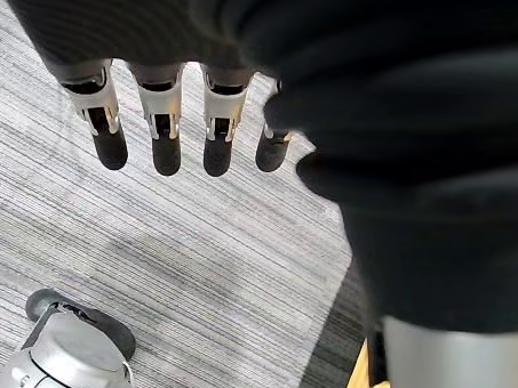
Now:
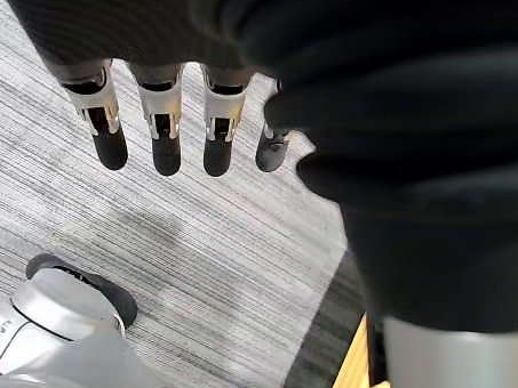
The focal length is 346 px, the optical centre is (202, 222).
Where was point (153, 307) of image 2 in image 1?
[152, 341]
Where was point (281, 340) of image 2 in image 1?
[282, 373]
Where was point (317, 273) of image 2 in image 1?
[315, 303]
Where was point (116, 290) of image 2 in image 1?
[114, 325]
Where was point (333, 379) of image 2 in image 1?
out of view
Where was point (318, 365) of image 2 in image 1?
out of view
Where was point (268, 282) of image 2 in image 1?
[266, 313]
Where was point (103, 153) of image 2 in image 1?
on the gripper
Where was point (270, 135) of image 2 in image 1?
on the gripper
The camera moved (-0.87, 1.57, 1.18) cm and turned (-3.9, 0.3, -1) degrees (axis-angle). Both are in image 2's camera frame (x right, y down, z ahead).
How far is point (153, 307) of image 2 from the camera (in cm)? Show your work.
Same point in image 1: (152, 341)
Lens distortion: small
Without the rotation = (152, 341) rotated by (3.9, -0.3, 1) degrees = (149, 314)
Disparity in y = 314 - 307 = 7 px, too small to triangulate
Estimated depth ≈ 56.9 cm
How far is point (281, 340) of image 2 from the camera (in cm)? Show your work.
Same point in image 1: (282, 373)
Lens distortion: small
Without the rotation = (282, 373) rotated by (3.9, -0.3, 1) degrees = (276, 347)
Disparity in y = 347 - 340 = 7 px, too small to triangulate
Estimated depth ≈ 63.0 cm
